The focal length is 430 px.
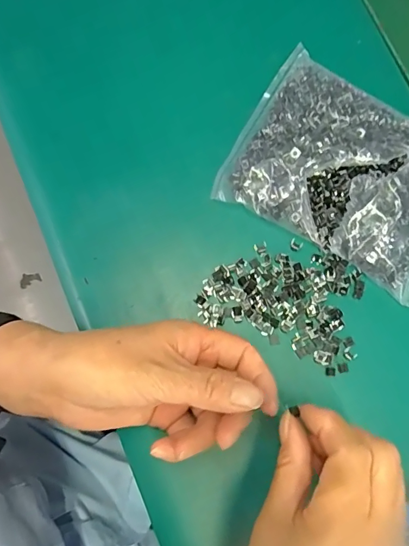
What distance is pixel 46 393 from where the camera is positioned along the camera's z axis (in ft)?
0.767

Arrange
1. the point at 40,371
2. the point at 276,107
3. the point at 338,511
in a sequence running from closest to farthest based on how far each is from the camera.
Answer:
1. the point at 338,511
2. the point at 40,371
3. the point at 276,107

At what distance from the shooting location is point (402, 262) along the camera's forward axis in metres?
0.295

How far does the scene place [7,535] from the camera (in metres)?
0.232

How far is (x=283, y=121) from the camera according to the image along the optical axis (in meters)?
0.324

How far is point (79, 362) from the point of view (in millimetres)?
227

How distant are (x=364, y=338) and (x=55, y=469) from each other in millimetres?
296

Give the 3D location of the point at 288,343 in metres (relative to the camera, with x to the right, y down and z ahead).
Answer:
(0.059, 0.050, 0.296)

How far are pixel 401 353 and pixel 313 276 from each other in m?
0.104

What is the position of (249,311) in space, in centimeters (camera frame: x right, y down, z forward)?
(3.2, 2.8, 29.8)

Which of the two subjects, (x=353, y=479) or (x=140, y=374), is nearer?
(x=353, y=479)

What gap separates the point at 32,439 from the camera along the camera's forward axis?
1.306 ft

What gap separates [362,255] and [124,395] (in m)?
0.187

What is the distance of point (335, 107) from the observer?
0.317m

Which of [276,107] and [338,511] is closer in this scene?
[338,511]

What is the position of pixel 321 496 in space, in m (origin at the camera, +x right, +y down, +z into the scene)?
(0.052, 0.100, 0.182)

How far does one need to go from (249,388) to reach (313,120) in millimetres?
200

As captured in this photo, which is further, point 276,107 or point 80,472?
point 80,472

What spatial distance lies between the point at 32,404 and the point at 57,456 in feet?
0.629

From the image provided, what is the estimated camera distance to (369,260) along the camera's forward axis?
0.299 m

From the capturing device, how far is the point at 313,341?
294 mm

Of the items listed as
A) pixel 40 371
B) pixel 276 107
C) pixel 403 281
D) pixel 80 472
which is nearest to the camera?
pixel 40 371

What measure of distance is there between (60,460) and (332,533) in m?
0.302
